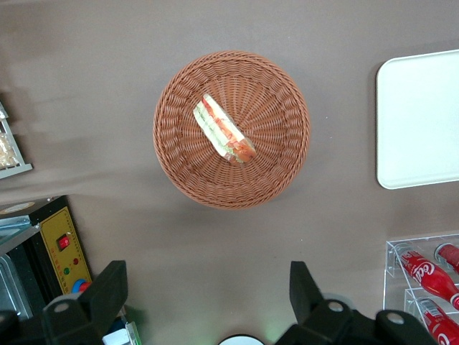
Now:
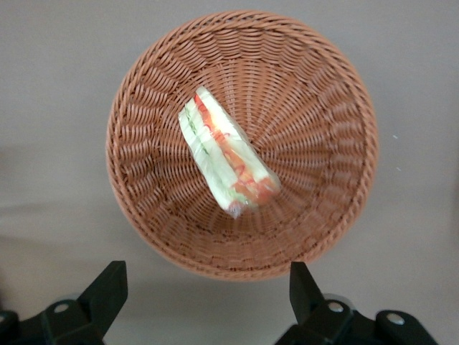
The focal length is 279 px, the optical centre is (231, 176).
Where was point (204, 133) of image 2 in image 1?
[209, 119]
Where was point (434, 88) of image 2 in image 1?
[347, 87]
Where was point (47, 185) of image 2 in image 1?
[112, 159]
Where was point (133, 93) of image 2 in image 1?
[168, 99]
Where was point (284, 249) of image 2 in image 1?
[261, 189]
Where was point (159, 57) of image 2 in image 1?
[182, 79]
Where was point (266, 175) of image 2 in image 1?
[243, 138]
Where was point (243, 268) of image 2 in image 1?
[237, 201]
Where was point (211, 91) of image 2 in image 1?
[212, 96]
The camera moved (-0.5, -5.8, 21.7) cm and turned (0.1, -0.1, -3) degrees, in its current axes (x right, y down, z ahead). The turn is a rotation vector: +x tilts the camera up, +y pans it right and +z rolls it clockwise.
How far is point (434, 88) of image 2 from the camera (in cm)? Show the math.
Match in image 1: (347, 87)
Lens distortion: small
Without the rotation = (347, 87) rotated by (-0.1, 0.1, 3) degrees = (352, 94)
Parallax in x = 352 − 434 = -82 px
Pixels from centre = 352 − 231 = 121 px
Depth = (focal length × move right − pixels from centre × move ahead) ÷ parallax = (279 × (-0.5) − 121 × 21.7) ÷ (-82) = (-139.5 − 2625.7) ÷ (-82) = -2765.2 ÷ (-82) = 33.7 cm
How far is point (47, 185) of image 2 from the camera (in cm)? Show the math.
Match in image 1: (112, 159)
Lens distortion: small
Without the rotation = (112, 159) rotated by (-0.1, 0.1, 3) degrees = (114, 153)
Parallax in x = 114 − 47 = 67 px
Pixels from centre = 114 − 231 = -117 px
Depth = (focal length × move right − pixels from centre × move ahead) ÷ parallax = (279 × (-0.5) − (-117) × 21.7) ÷ 67 = (-139.5 − (-2538.9)) ÷ 67 = 2399.4 ÷ 67 = 35.8 cm
